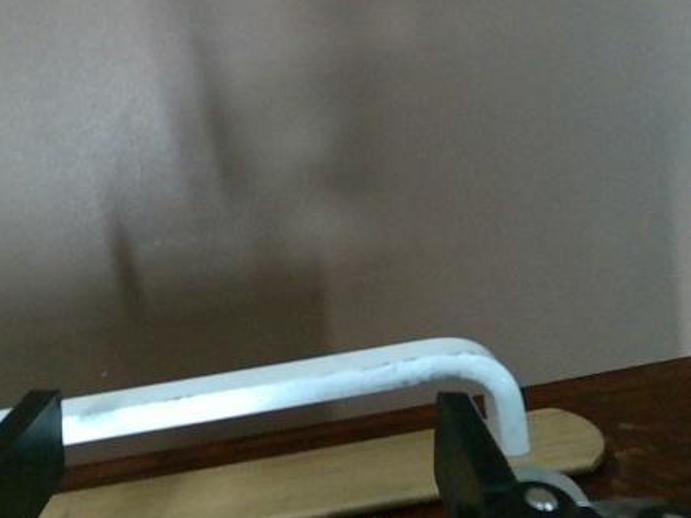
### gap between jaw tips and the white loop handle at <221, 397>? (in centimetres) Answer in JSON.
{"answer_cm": 0.8}

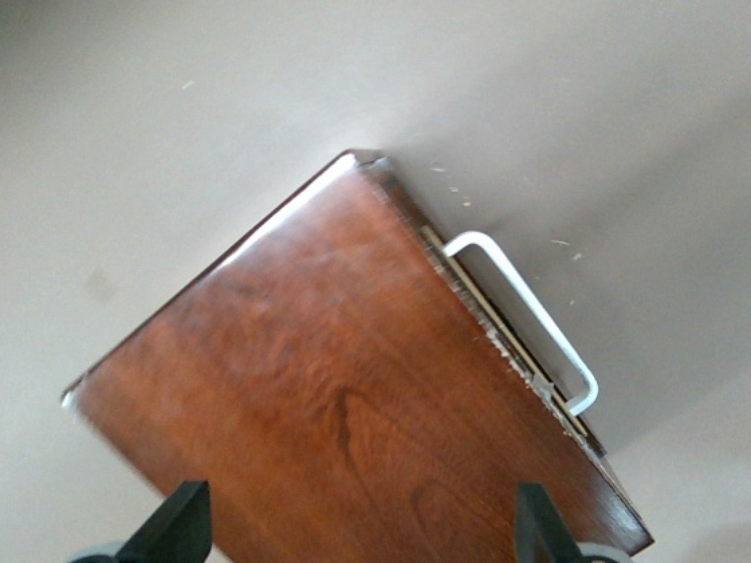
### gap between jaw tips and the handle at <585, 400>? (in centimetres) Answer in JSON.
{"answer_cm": 32.5}

